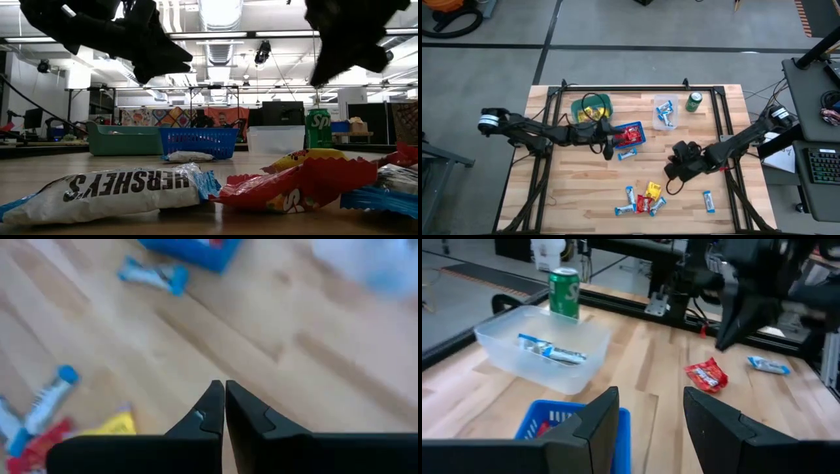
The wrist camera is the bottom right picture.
gripper advance needed to reach the red candy at pixel (707, 375) ... 28.4 cm.
the red candy at pixel (707, 375) L-R distance from jaws ... Right: 13.7 cm.
